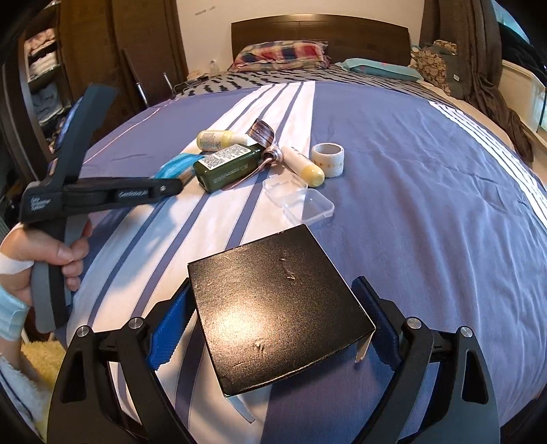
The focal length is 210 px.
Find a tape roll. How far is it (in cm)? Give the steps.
Position in the image: (328, 153)
Endpoints: (311, 160), (344, 160)
Span in the image = 344 - 311 = 33 px
True span ≈ 3.2 cm
Distance = focal length · true span / span in the image = 210 · 3.2 / 33 = 20.4 cm
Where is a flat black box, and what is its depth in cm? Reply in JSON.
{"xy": [277, 311], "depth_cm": 8.7}
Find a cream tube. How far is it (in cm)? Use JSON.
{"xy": [304, 166], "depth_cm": 19.6}
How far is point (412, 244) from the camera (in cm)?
13.1
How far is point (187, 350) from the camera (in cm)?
10.1
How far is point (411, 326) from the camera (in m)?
0.063
